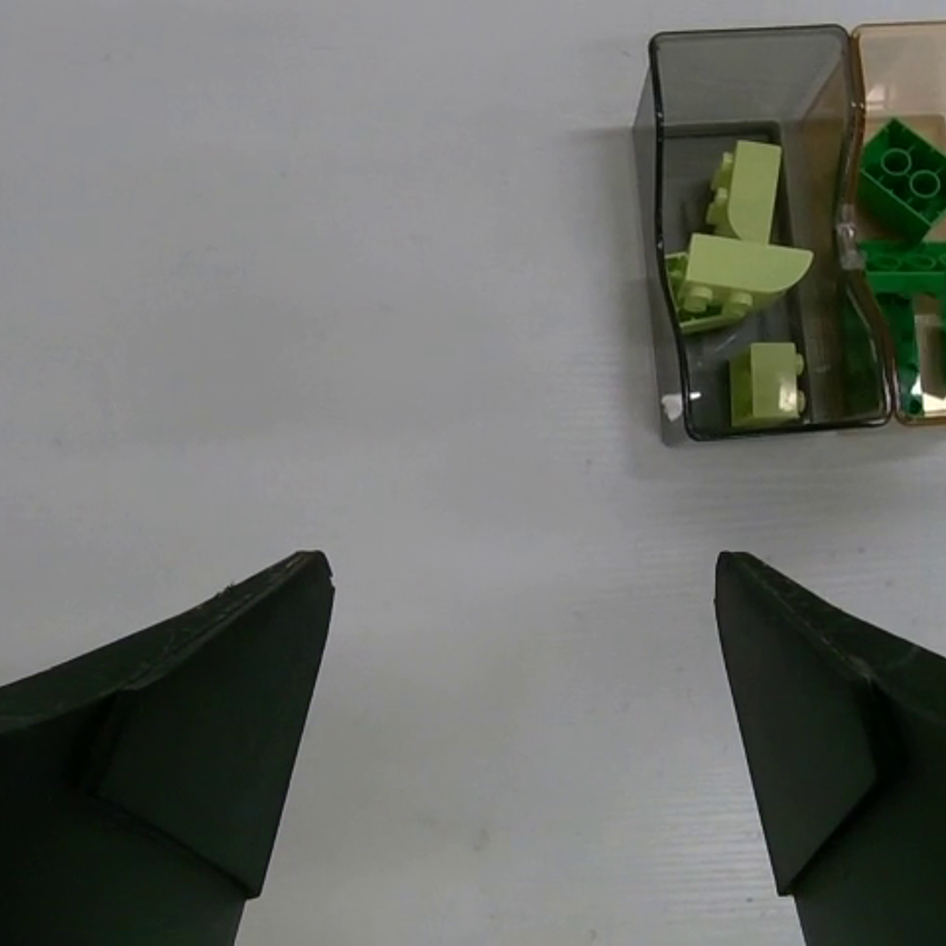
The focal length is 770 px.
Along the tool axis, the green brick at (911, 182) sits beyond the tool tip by 23.3 cm.
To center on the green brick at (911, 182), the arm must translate right.
